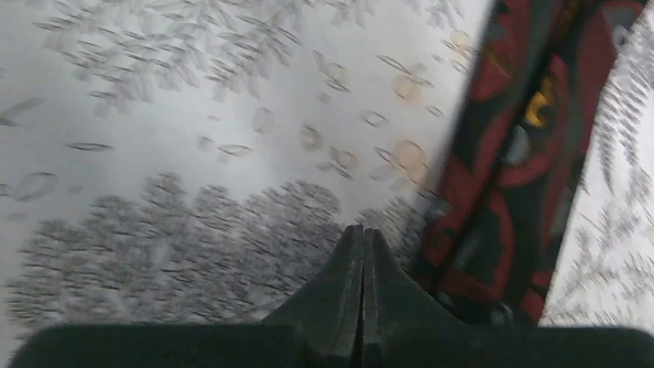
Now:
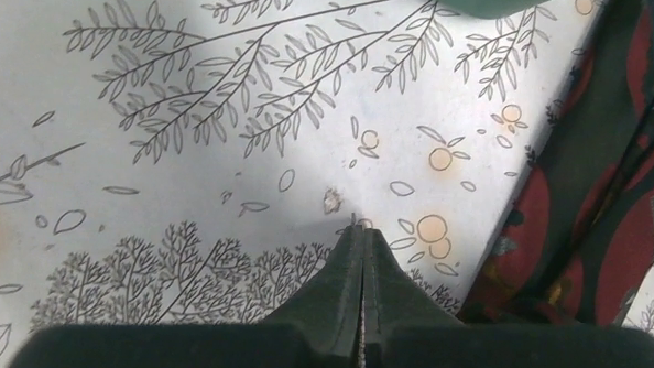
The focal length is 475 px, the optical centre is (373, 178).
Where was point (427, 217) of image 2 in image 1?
[401, 144]
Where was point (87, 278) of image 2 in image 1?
[65, 245]
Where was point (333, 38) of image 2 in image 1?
out of view
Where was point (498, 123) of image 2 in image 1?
[450, 49]
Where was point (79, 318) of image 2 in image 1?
[64, 291]
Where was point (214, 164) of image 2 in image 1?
[184, 110]
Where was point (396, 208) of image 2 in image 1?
[371, 138]
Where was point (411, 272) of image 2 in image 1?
[395, 201]
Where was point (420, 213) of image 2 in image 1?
[393, 140]
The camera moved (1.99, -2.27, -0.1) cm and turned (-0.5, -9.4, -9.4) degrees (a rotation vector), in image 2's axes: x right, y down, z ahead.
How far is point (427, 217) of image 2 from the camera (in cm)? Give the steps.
In image 1: (401, 144)
Lens distortion: small
Without the rotation = (401, 144) rotated by (0.5, 9.4, 9.4) degrees = (486, 151)
Parallax in y = 151 − 217 = -66 px
Pixels from centre = 151 − 178 = -27 px
Depth = (focal length × move down − pixels from centre × move ahead) / parallax = (475 × (-2.27) − (-27) × (-0.1)) / (-66) = (-1078.25 − 2.7) / (-66) = -1080.95 / (-66) = 16.4 cm
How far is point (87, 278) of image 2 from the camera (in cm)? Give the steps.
In image 1: (65, 245)
Lens distortion: small
Without the rotation = (65, 245) rotated by (0.5, 9.4, 9.4) degrees = (160, 194)
Parallax in y = 194 − 278 = -84 px
Pixels from centre = 194 − 178 = 16 px
Depth = (focal length × move down − pixels from centre × move ahead) / parallax = (475 × (-2.27) − 16 × (-0.1)) / (-84) = (-1078.25 − (-1.6)) / (-84) = -1076.65 / (-84) = 12.8 cm
